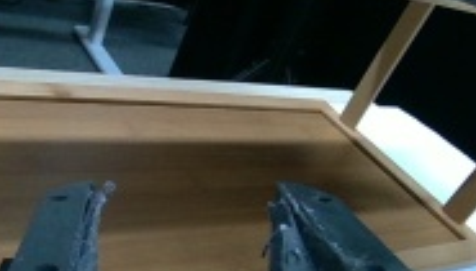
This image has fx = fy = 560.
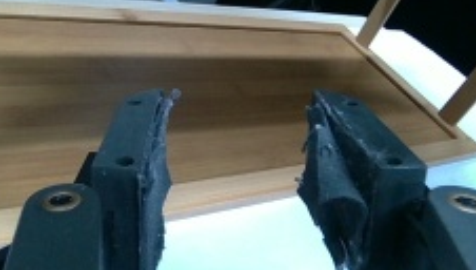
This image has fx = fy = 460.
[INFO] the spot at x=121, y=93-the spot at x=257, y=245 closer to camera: spot at x=257, y=245
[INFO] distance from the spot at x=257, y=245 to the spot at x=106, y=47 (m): 0.203
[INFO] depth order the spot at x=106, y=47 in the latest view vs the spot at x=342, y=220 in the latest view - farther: spot at x=106, y=47 in the latest view
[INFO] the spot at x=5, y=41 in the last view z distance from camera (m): 0.326
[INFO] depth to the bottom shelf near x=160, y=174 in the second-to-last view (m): 0.385
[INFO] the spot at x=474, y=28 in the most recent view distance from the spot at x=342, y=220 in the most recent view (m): 1.290
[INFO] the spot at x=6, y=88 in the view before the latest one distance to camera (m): 0.391
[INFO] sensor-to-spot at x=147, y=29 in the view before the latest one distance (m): 2.469
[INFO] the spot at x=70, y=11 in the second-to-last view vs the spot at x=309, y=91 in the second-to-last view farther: spot at x=70, y=11 in the second-to-last view
